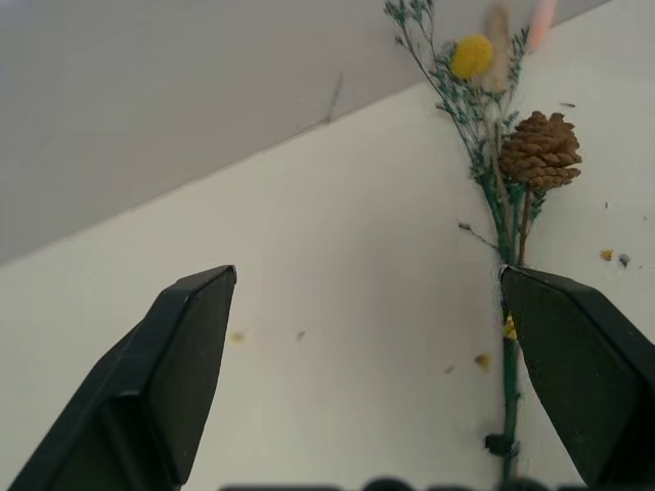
In the real scene, pixel (445, 226) and pixel (561, 307) are separated by 162 millimeters, point to point.
Seen from the camera, pixel (510, 467) lies at a depth of 173 millimeters.
distance from pixel (564, 398) to pixel (496, 243) is roughly 157 millimeters
The distance from the camera to pixel (574, 303) comes out to 74 millimeters.
